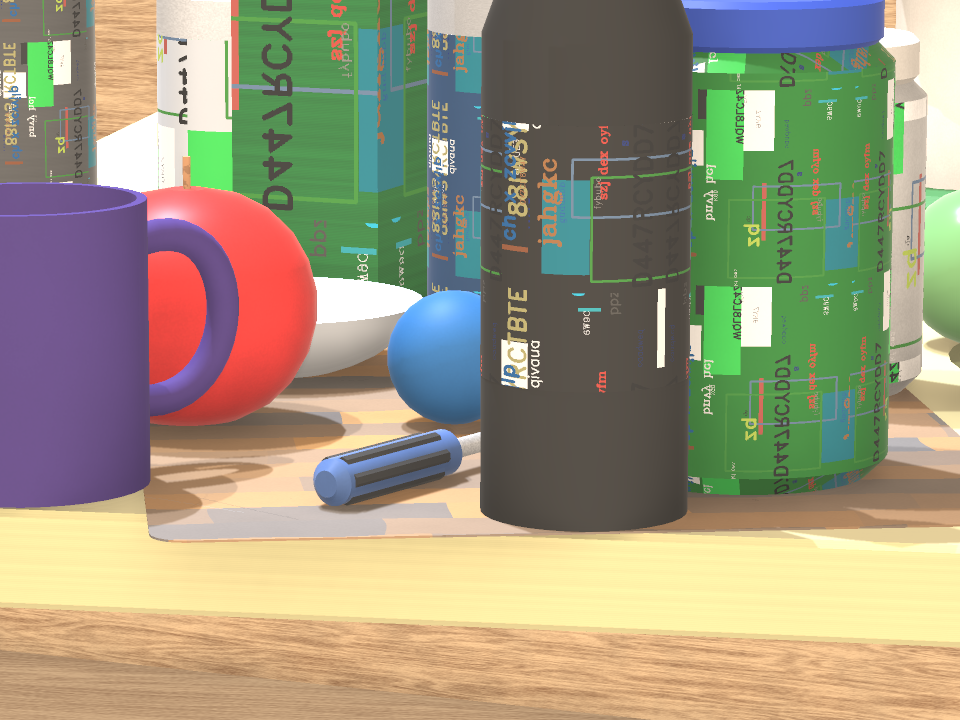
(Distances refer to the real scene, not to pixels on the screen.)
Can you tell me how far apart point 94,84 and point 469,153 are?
11.14 inches

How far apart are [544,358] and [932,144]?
0.493 metres

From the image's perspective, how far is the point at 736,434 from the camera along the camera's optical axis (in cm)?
119.4

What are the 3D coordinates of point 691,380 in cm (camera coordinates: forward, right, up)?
(119.5, 6.2, -0.6)

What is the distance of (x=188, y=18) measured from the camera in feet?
5.274

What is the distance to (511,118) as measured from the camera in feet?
3.747

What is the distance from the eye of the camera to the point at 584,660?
4.228m

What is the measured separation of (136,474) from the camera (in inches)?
47.42

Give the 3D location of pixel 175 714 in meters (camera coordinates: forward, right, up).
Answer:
(4.227, -0.315, -0.366)

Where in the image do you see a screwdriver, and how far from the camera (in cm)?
[391,466], 119.4 cm

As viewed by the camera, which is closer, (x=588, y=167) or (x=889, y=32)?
(x=588, y=167)

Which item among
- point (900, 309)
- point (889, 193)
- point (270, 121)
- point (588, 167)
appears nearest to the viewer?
point (588, 167)

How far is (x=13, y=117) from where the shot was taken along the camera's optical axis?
61.39 inches

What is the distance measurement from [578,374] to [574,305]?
0.020 meters

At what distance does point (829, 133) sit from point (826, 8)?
36 mm

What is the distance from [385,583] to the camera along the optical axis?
116.8 centimetres

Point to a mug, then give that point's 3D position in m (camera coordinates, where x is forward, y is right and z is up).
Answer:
(91, 339), at (1.182, -0.112, 0.006)

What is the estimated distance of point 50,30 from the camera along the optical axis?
155.9 cm

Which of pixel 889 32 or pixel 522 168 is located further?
pixel 889 32
